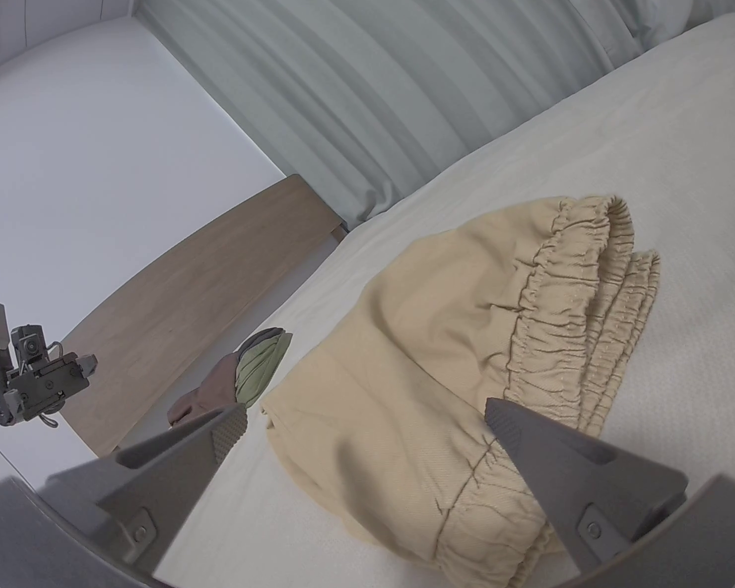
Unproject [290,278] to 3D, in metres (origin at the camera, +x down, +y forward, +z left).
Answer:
(-0.070, 1.147, 0.351)

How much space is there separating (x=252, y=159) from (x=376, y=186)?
72.6cm

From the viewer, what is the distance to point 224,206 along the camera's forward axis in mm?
1087

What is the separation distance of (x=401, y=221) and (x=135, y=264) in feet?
3.339

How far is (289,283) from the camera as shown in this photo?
1.137 meters

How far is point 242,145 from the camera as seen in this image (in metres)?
1.226

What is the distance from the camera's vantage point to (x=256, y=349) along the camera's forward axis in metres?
0.479

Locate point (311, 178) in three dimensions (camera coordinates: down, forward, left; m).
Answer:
(-0.599, 1.254, 0.294)

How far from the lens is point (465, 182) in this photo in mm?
550

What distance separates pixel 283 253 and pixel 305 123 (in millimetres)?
637

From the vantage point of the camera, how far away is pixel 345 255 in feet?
2.941

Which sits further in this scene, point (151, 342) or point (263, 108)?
point (263, 108)

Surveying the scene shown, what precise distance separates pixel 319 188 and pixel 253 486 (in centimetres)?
130.3

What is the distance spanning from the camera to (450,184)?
0.656 meters

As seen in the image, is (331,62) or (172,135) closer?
(331,62)

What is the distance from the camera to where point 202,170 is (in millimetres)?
1057

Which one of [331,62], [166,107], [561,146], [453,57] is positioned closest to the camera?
[561,146]

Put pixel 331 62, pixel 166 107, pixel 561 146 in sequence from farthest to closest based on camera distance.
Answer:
pixel 166 107 > pixel 331 62 > pixel 561 146

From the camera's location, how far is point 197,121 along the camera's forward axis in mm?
1077

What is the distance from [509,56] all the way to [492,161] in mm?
463

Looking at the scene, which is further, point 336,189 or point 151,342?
point 336,189

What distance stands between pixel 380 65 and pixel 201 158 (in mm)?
968

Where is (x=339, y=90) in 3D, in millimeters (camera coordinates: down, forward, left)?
(-876, 916, 119)
